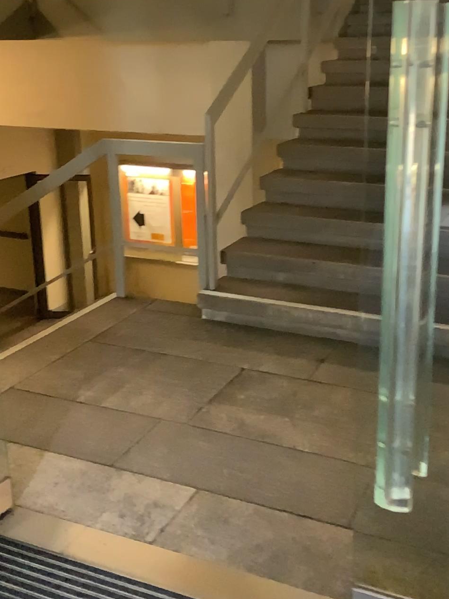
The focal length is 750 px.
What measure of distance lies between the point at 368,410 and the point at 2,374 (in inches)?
64.9

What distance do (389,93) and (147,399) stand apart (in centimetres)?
178

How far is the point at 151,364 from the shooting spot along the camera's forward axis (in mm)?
3605

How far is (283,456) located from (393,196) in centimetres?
133

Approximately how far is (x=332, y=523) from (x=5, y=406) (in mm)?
1516

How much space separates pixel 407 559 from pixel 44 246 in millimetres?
2992

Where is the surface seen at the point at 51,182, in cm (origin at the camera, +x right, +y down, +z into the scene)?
(-100, -68, 439)

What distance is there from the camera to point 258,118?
469 cm

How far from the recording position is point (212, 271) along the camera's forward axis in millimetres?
4077

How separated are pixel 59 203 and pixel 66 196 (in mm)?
60

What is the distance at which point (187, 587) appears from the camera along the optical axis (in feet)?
7.07

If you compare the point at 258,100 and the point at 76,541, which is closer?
the point at 76,541

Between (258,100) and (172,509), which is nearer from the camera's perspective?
(172,509)

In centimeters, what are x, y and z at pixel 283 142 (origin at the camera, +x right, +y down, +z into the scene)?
(38, -103, 489)

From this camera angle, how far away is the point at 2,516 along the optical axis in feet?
8.12

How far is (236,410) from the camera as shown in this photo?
124 inches

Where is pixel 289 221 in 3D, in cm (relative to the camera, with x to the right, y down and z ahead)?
(39, -46, 440)

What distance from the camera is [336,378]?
340 centimetres

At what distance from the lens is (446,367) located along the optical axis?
3.45 m

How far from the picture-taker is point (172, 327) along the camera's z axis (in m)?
4.04
